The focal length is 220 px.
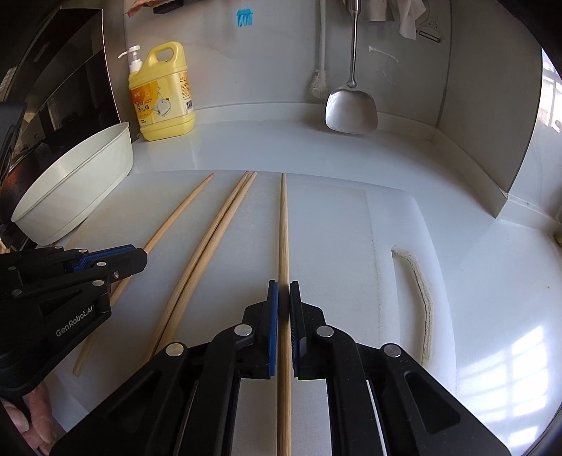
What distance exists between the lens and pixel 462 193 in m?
0.232

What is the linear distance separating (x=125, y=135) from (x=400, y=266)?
0.387m

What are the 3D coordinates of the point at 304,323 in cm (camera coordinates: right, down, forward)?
(0.9, 3.4, 8.2)

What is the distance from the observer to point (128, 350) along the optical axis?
9.8 centimetres

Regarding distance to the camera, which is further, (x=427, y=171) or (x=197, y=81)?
(x=197, y=81)

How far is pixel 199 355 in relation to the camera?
6.7 centimetres

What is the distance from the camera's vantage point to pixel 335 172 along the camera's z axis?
0.247 metres

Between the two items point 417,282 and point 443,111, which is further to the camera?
point 443,111

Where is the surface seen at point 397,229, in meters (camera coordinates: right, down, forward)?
(0.099, -0.008, 0.168)

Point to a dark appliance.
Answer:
(59, 88)

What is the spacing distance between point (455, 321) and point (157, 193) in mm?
312

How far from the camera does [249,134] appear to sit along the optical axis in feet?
1.132

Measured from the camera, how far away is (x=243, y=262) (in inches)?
5.78

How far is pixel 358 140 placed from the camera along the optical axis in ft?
1.068

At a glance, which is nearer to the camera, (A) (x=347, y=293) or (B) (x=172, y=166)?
(A) (x=347, y=293)

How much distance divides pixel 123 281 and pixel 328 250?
6.26 inches

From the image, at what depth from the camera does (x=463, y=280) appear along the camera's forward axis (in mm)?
139

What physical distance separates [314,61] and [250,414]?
50.2 centimetres
